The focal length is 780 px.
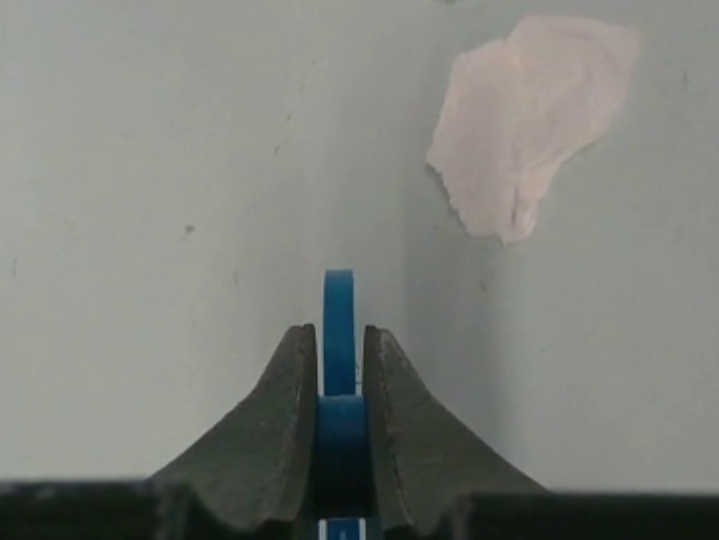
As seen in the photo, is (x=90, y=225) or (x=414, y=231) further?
(x=90, y=225)

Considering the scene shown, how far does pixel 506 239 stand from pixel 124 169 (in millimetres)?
198

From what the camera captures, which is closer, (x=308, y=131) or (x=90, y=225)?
(x=308, y=131)

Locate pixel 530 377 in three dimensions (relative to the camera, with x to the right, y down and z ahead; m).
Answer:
(0.066, 0.041, 0.304)

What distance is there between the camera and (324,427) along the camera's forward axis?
11.4 centimetres

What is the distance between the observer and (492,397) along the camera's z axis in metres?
0.307

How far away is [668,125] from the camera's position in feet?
1.015

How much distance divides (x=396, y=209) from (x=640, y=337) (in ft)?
0.370

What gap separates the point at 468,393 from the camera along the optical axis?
1.017 ft

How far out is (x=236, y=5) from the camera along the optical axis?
0.397 meters

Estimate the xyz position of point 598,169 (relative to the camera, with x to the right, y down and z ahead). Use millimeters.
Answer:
(96, -41, 314)

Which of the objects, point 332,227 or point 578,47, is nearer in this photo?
point 578,47

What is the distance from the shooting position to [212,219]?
1.213ft

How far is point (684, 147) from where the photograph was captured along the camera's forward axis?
30.5 centimetres

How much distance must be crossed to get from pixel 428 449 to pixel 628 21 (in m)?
0.286

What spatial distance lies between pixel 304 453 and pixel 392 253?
0.793 feet

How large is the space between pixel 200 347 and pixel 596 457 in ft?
0.576

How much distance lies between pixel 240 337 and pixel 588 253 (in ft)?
0.503

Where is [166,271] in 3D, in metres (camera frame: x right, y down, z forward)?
(-0.092, 0.000, 0.371)

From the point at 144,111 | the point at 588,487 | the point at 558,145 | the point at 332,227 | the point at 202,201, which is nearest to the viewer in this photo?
the point at 588,487

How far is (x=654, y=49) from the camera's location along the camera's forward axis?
31.9 cm

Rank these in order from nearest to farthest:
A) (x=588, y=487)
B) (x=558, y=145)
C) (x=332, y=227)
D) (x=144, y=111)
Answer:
(x=588, y=487), (x=558, y=145), (x=332, y=227), (x=144, y=111)

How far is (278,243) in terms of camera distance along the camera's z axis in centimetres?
35.5
